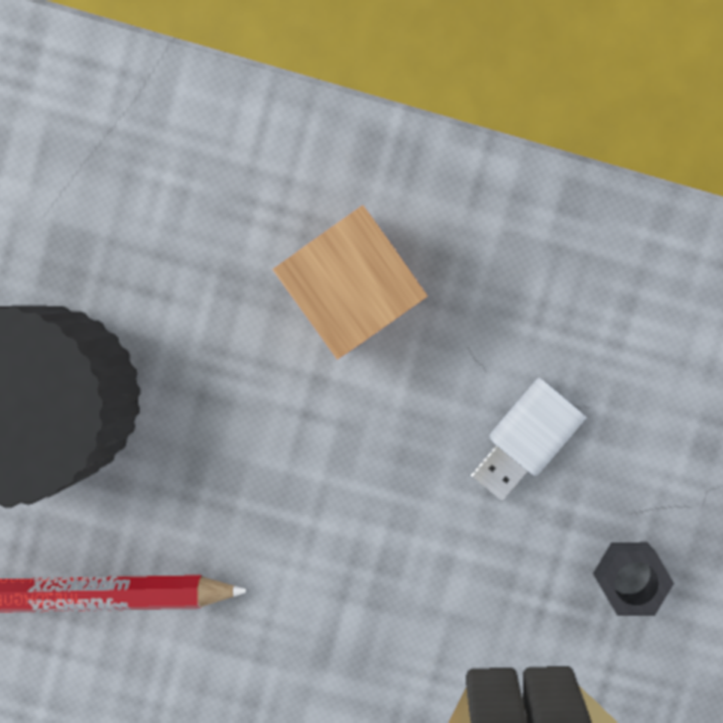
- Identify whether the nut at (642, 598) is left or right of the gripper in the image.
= right
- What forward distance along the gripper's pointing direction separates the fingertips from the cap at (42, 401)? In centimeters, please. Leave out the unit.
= 11.6
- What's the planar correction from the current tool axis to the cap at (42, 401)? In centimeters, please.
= 11.3 to the left, 2.7 up
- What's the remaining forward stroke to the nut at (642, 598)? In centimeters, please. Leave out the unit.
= 14.0
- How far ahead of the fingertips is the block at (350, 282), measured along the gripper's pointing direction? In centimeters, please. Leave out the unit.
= 11.8
